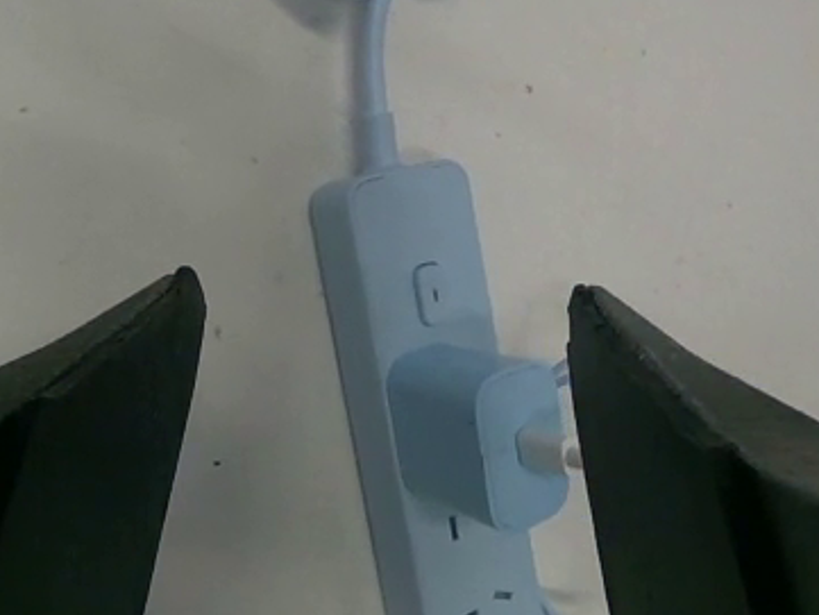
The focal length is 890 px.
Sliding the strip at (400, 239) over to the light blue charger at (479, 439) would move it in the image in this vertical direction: down.
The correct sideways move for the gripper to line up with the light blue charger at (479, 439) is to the right.
